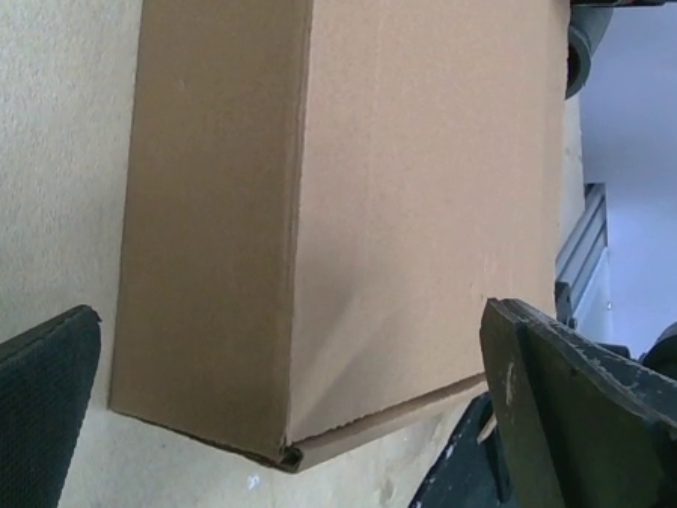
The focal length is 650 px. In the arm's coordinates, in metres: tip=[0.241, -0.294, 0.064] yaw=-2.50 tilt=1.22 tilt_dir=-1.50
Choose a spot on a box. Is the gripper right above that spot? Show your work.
Box: at (344, 199)
Where the gripper would land: (299, 309)
Gap right in the image ≈ 0.014 m
Gap up in the image ≈ 0.026 m
Image right, in the arm's axes = (cos(yaw), sin(yaw)) = (cos(-2.50), sin(-2.50)) = (-0.801, -0.598)
Image up, in the arm's axes = (-sin(yaw), cos(yaw)) = (0.598, -0.801)
Move = gap right × image right + gap up × image up = 0.014 × (-0.801, -0.598) + 0.026 × (0.598, -0.801) = (0.004, -0.029) m
Goal = tip + move = (0.241, -0.294) + (0.004, -0.029) = (0.245, -0.323) m
Distance to move = √(0.004² + (-0.029)²) = 0.029 m
Lined up (within 0.02 m)? 0.029 ≥ 0.02, so no
